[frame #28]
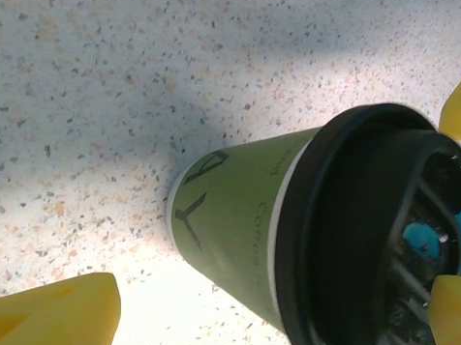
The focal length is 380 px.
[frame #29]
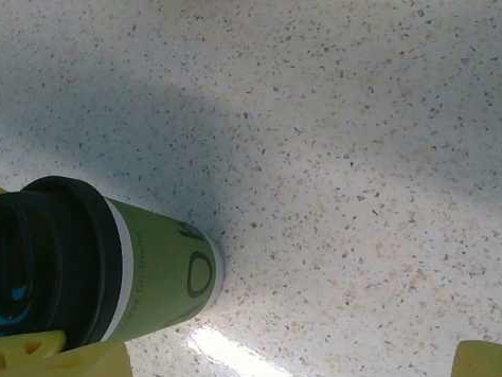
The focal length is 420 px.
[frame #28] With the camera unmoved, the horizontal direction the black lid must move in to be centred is left.
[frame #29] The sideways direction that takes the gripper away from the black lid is right.
